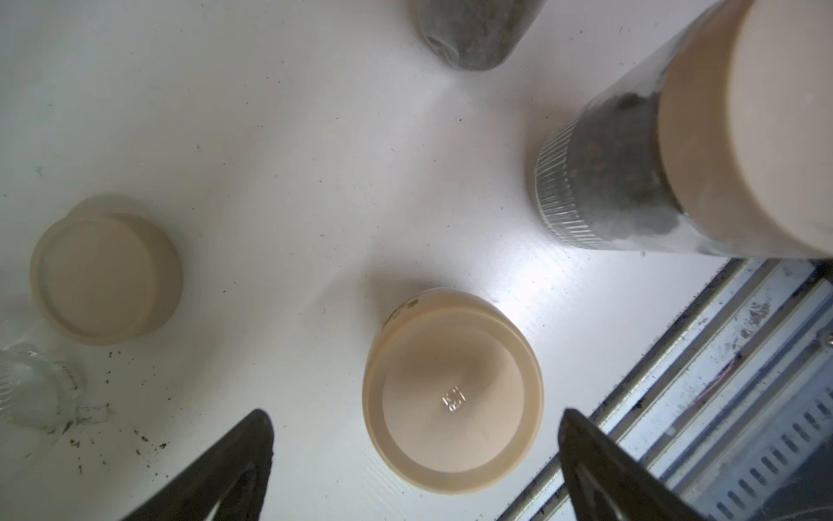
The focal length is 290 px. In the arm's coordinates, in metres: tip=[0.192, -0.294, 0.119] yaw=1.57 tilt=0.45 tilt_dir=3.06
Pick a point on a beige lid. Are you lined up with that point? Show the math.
Beige lid: at (452, 375)
Spot straight below the gripper: (413, 385)
Offset right in the image ≈ 0.017 m
Offset up in the image ≈ 0.004 m
Image right, in the arm's axes = (cos(yaw), sin(yaw)) = (cos(1.57), sin(1.57)) = (0.001, 1.000)
Image up, in the arm's axes = (-sin(yaw), cos(yaw)) = (-1.000, 0.001)
Move = offset right × image right + offset up × image up = 0.017 × (0.001, 1.000) + 0.004 × (-1.000, 0.001) = (-0.004, 0.017) m
New position = tip + move = (0.192, -0.294) + (-0.004, 0.017) = (0.188, -0.277) m
Distance to move = √((-0.004)² + 0.017²) = 0.017 m
Lined up (within 0.02 m)? 0.017 < 0.02, so yes
